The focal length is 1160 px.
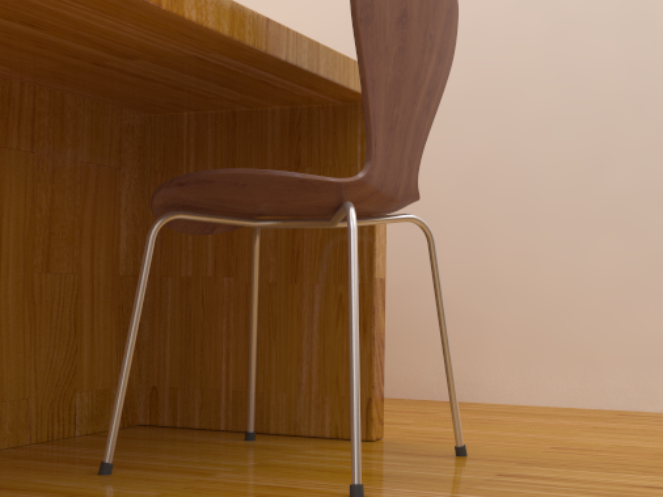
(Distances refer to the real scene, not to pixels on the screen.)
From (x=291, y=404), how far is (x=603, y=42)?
112 cm

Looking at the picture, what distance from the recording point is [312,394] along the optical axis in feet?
6.35

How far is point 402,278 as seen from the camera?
2693mm

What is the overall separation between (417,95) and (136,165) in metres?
0.67

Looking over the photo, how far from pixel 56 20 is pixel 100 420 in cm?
81

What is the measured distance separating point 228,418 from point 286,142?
48cm

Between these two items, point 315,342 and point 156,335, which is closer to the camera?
point 315,342

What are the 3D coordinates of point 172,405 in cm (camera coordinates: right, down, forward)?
(-28, 28, 204)

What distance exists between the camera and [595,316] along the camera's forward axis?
2510 mm

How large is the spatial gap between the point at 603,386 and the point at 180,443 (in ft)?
3.48

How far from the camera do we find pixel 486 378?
2.60 metres

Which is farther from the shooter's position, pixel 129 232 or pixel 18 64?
pixel 129 232

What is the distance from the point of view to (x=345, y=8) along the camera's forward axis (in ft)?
9.13

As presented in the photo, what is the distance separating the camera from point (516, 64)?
2.61m

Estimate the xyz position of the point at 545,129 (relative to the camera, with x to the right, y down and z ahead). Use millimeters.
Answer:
(472, -262, 2573)

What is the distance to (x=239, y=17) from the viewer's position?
148cm

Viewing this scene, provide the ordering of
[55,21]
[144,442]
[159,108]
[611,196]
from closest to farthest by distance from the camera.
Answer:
[55,21]
[144,442]
[159,108]
[611,196]

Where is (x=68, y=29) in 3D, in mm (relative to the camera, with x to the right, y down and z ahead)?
(-319, -265, 1420)

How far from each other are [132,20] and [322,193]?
1.04ft

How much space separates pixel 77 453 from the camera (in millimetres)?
1710

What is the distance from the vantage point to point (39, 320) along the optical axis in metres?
1.82

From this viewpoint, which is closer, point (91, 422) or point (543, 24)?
point (91, 422)

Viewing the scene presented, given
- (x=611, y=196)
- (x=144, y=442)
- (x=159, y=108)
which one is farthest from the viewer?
(x=611, y=196)
